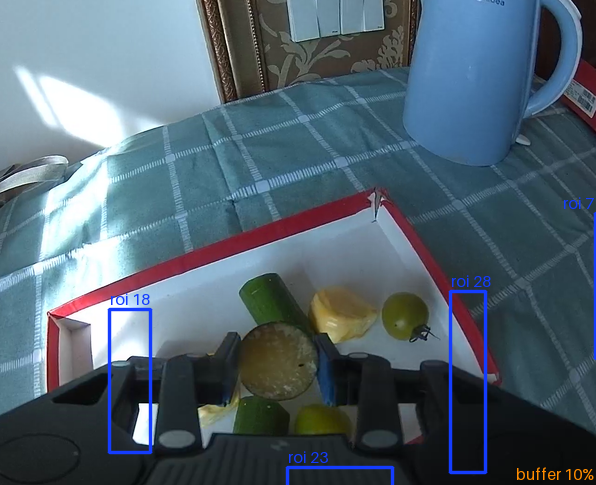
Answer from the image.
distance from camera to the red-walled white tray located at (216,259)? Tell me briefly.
Estimated at 277 mm.
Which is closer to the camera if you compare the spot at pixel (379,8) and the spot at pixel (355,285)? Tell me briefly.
It's the spot at pixel (355,285).
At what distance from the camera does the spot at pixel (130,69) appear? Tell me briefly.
482 mm from the camera.
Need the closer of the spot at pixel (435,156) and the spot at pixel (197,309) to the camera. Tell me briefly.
The spot at pixel (197,309), it seems.
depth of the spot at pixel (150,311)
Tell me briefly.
Approximately 269 mm.
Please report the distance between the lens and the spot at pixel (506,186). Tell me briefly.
About 342 mm.
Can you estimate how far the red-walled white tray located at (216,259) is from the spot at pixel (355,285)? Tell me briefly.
Close to 115 mm.
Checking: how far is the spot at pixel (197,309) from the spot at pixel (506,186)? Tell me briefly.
Around 350 mm, point to point.
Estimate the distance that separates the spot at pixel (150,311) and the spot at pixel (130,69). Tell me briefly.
About 439 mm apart.
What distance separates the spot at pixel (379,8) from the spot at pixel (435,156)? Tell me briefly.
Approximately 313 mm.
